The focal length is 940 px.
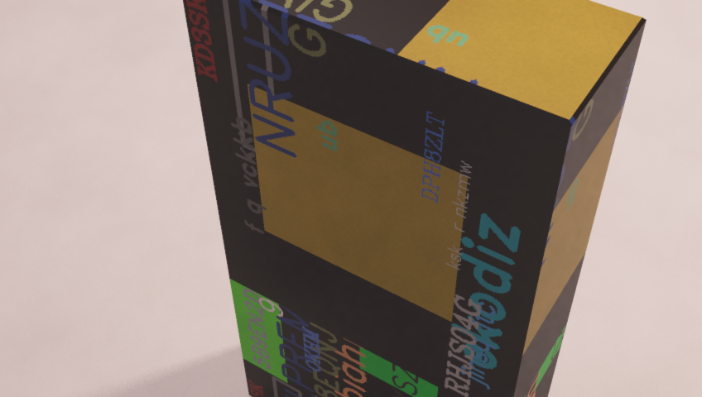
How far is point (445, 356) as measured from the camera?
23.9cm

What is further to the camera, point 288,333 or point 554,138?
point 288,333

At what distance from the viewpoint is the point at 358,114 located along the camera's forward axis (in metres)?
0.198

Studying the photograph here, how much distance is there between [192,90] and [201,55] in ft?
0.741

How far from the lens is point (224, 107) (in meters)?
0.224

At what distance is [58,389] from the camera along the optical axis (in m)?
0.327

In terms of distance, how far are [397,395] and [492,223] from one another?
0.286 ft

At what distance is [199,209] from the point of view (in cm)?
38.5

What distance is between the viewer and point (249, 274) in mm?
269

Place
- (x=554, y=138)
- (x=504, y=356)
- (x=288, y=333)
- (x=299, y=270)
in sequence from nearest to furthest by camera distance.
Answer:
(x=554, y=138) < (x=504, y=356) < (x=299, y=270) < (x=288, y=333)

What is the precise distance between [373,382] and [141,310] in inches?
4.64

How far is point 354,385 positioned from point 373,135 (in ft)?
0.336

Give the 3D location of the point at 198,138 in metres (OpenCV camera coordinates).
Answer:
(-0.067, -0.026, 0.415)

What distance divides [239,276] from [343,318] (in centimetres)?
3.6

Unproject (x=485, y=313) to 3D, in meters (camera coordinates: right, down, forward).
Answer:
(0.031, 0.027, 0.218)

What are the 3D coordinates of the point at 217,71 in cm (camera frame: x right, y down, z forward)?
(-3.1, -2.9, 21.6)

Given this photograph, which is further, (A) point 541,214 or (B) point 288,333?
(B) point 288,333

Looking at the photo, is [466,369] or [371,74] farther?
[466,369]

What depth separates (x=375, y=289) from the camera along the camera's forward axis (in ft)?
0.780

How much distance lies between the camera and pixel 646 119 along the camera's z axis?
0.420 metres

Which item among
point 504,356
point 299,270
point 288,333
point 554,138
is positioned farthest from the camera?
point 288,333

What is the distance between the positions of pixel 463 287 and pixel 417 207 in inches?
0.93

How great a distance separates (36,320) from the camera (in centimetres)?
34.8
